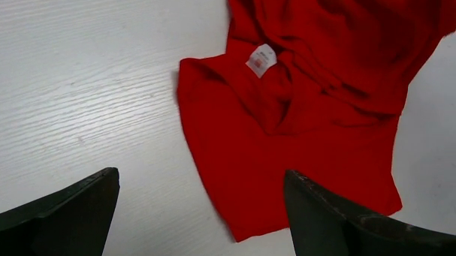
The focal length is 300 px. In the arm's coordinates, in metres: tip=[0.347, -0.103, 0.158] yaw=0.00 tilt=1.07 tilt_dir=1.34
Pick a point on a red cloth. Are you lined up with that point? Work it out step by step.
Red cloth: pixel (353, 30)
Spot straight below the gripper: (146, 178)
Offset right in the image ~ 0.220 m
Offset up in the image ~ 0.172 m
Image right, in the arm's axes = (cos(yaw), sin(yaw)) = (cos(0.00), sin(0.00)) = (1.000, 0.000)
Image up, in the arm's axes = (-sin(yaw), cos(yaw)) = (0.000, 1.000)
Move = offset right * image right + offset up * image up = 0.220 * (1.000, 0.000) + 0.172 * (0.000, 1.000) = (0.220, 0.172) m
New position = tip + move = (0.347, -0.103) + (0.220, 0.172) = (0.567, 0.069) m
Length of the move = sqrt(0.220**2 + 0.172**2) = 0.279 m
Lined up (within 0.02 m)? 0.279 >= 0.02, so no
